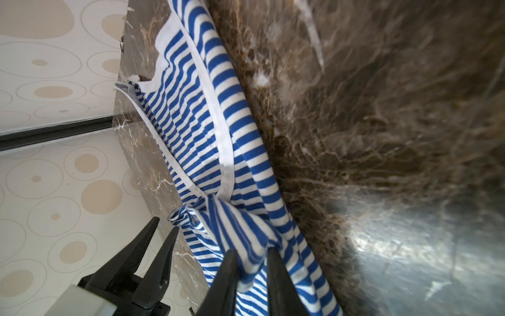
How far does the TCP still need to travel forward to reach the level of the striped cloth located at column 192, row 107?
About 99 millimetres.

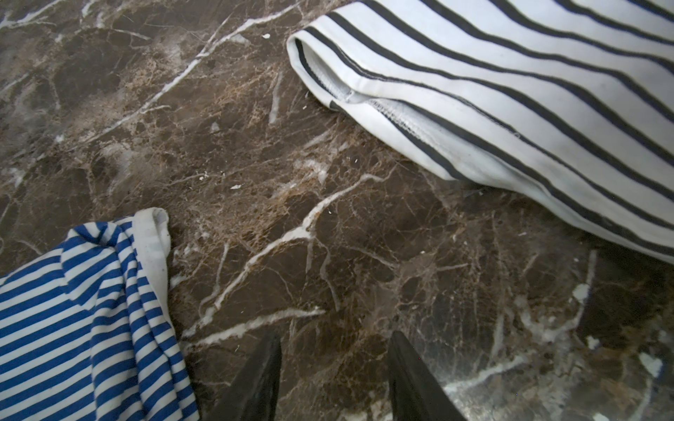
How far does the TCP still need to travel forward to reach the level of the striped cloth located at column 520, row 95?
About 85 millimetres.

